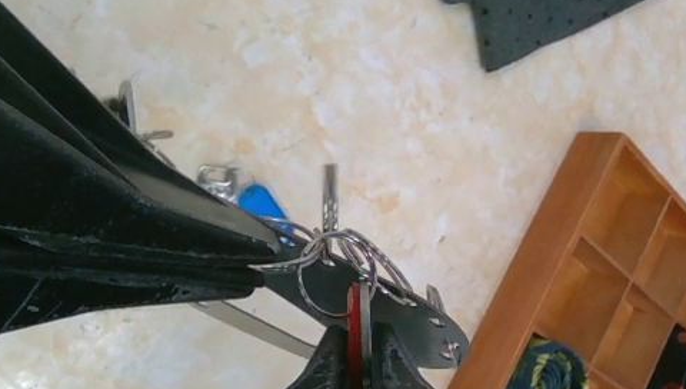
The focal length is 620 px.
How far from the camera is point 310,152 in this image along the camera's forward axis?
0.409 m

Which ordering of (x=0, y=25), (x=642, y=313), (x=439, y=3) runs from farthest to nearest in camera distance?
(x=642, y=313), (x=439, y=3), (x=0, y=25)

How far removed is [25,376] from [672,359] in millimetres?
510

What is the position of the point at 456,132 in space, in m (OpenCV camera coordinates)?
(0.085, -0.046, 0.463)

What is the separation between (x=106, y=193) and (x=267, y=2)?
1.062 ft

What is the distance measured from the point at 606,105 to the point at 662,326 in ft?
0.688

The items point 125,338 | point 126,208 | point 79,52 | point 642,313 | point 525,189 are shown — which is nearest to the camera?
point 126,208

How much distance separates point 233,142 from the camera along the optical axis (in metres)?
0.385

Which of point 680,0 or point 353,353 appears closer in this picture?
point 353,353

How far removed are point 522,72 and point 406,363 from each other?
0.421 metres

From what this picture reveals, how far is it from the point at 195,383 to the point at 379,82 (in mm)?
232

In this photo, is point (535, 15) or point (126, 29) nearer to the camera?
point (126, 29)

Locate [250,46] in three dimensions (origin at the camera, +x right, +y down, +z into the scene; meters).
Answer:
(-0.055, -0.088, 0.384)

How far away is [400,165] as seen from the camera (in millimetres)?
443

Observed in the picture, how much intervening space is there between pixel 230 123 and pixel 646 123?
39.9 centimetres

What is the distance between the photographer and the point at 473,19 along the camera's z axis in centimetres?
46.1

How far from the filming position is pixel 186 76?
0.368 meters

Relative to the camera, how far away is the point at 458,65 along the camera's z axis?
1.503 feet

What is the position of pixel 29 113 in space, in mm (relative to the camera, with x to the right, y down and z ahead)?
(-46, -12, 94)

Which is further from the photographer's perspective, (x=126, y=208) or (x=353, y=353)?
(x=353, y=353)

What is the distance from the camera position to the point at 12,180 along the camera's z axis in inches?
2.85

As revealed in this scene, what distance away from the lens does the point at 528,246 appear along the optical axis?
19.58 inches

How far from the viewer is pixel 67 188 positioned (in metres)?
0.079
